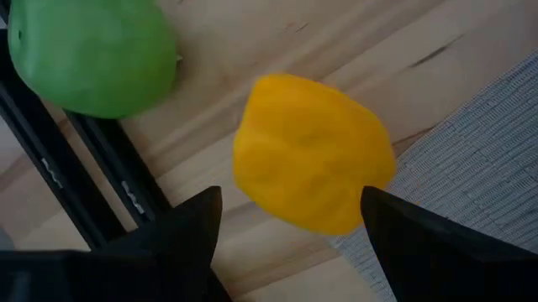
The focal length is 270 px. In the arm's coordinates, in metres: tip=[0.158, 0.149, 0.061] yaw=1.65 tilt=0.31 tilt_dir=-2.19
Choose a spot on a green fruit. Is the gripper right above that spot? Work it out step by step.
Green fruit: pixel (92, 46)
Spot straight below the gripper: (315, 162)
Error right in the picture ≈ -0.110 m
Error up in the picture ≈ 0.070 m
Picture right, in the arm's axes = (cos(yaw), sin(yaw)) = (cos(1.65), sin(1.65)) = (-0.079, 0.997)
Picture up, in the arm's axes = (-sin(yaw), cos(yaw)) = (-0.997, -0.079)
Move = error right * picture right + error up * picture up = -0.110 * (-0.079, 0.997) + 0.070 * (-0.997, -0.079) = (-0.061, -0.115) m
Goal = tip + move = (0.158, 0.149) + (-0.061, -0.115) = (0.097, 0.034) m
Distance to move = sqrt((-0.061)^2 + (-0.115)^2) = 0.130 m
Lined up (within 0.02 m)? 0.130 >= 0.02, so no
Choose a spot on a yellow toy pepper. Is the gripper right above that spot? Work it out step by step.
Yellow toy pepper: pixel (313, 150)
Spot straight below the gripper: (315, 162)
Error right in the picture ≈ 0.004 m
Error up in the picture ≈ 0.017 m
Picture right, in the arm's axes = (cos(yaw), sin(yaw)) = (cos(1.65), sin(1.65)) = (-0.079, 0.997)
Picture up, in the arm's axes = (-sin(yaw), cos(yaw)) = (-0.997, -0.079)
Move = error right * picture right + error up * picture up = 0.004 * (-0.079, 0.997) + 0.017 * (-0.997, -0.079) = (-0.017, 0.003) m
Goal = tip + move = (0.158, 0.149) + (-0.017, 0.003) = (0.141, 0.152) m
Distance to move = sqrt((-0.017)^2 + 0.003^2) = 0.017 m
Lined up (within 0.02 m)? 0.017 < 0.02, so yes
